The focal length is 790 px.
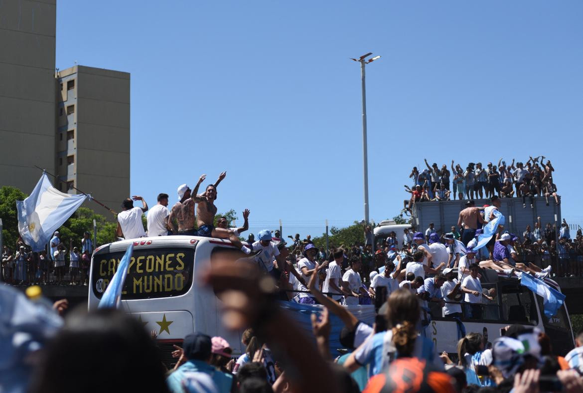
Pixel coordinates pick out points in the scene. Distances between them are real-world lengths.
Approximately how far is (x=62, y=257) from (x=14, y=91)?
57.1 metres

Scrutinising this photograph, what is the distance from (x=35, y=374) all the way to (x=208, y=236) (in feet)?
36.5

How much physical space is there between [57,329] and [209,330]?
1005cm

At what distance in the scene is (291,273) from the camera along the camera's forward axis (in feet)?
48.0

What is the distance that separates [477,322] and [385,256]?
405 inches

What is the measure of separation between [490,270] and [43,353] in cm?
1353

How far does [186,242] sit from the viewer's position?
39.0ft

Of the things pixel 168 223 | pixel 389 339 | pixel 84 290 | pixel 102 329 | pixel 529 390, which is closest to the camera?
pixel 102 329

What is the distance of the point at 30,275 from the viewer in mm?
23812

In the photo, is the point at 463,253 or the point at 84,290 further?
the point at 84,290

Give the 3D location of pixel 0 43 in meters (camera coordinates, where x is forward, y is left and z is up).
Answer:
(76.62, 28.24, 14.81)

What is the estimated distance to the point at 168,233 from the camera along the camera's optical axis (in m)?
13.4

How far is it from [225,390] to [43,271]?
20.0 metres

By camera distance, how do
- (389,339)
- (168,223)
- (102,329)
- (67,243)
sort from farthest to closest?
(67,243) → (168,223) → (389,339) → (102,329)

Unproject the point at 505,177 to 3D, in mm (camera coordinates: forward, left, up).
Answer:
(30547, -8254, 742)

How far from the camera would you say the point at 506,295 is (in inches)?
568

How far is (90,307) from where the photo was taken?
1.68 m

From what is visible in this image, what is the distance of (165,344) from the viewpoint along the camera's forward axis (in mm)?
11508

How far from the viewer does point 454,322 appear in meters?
12.9

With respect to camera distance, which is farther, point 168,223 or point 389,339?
point 168,223

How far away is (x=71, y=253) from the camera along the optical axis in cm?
2433

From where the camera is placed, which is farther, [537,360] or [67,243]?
[67,243]

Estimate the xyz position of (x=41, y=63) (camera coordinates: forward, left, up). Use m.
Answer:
(79.31, 25.08, 13.33)
